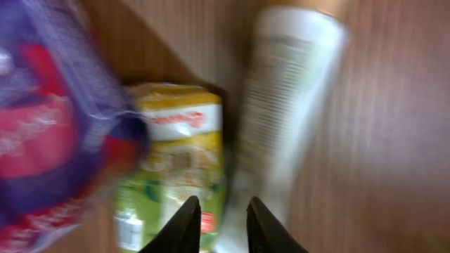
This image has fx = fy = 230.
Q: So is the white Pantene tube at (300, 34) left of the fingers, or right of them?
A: That's right.
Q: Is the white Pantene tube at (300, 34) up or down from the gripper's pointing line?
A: Move the gripper up.
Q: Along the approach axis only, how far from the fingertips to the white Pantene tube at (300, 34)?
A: 10.7 cm or so.
